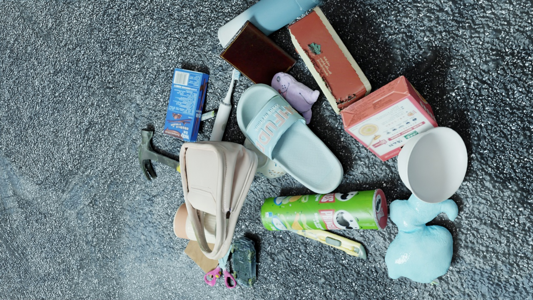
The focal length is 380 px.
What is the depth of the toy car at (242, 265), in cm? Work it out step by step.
Endpoints: (243, 237), (243, 285)
Real size ~ 10.9 cm
Size in pixels = 285 - 237 = 48 px
Depth = focal length * real size / size in pixels = 380 * 10.9 / 48 = 86.3 cm
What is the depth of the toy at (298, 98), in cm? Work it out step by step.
Endpoints: (273, 76), (311, 116)
Real size ~ 10.7 cm
Size in pixels = sqrt((311 - 273)**2 + (116 - 76)**2) = 55 px
Depth = focal length * real size / size in pixels = 380 * 10.7 / 55 = 73.9 cm
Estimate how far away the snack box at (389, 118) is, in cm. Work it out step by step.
Endpoints: (355, 139), (419, 93)
Real size ~ 12.8 cm
Size in pixels = sqrt((419 - 355)**2 + (139 - 93)**2) = 79 px
Depth = focal length * real size / size in pixels = 380 * 12.8 / 79 = 61.6 cm
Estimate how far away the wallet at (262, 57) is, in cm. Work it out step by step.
Endpoints: (239, 30), (288, 70)
Real size ~ 12.3 cm
Size in pixels = sqrt((288 - 239)**2 + (70 - 30)**2) = 63 px
Depth = focal length * real size / size in pixels = 380 * 12.3 / 63 = 74.2 cm
